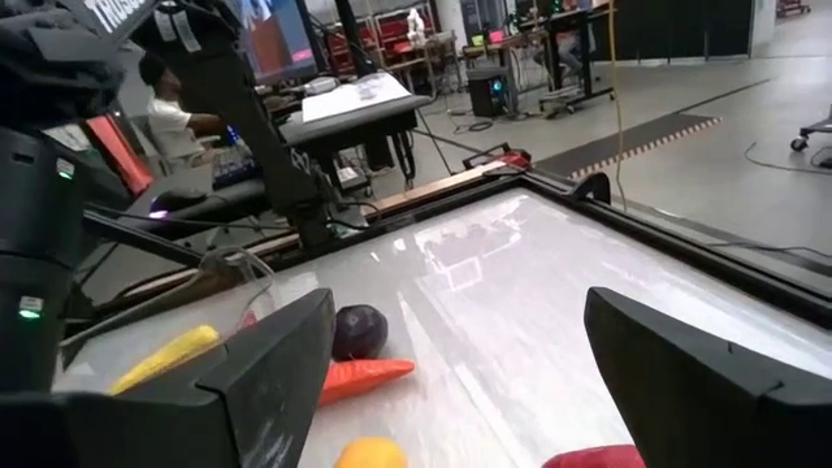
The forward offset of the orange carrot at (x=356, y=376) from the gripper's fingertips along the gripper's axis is 21.4 cm.
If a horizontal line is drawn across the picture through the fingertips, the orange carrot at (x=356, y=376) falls below it.
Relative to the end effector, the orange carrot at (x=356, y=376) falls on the left.
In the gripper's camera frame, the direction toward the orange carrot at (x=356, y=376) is down.
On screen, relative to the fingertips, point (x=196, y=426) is lower.
